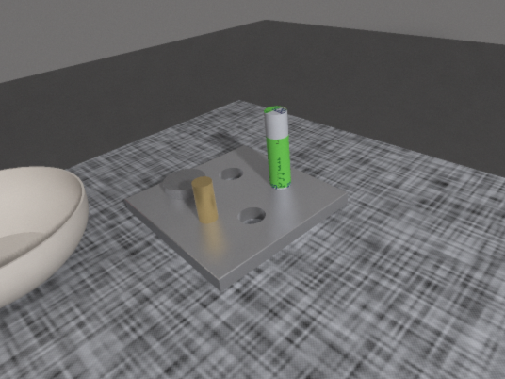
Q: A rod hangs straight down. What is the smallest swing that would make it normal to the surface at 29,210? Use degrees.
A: 42°
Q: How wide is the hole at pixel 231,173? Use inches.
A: 0.8 inches
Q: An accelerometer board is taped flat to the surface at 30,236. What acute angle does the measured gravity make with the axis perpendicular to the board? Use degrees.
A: 2°
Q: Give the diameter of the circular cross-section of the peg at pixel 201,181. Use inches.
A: 0.5 inches
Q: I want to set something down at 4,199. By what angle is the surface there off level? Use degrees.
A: 60°
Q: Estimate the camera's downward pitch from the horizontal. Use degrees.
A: 33°
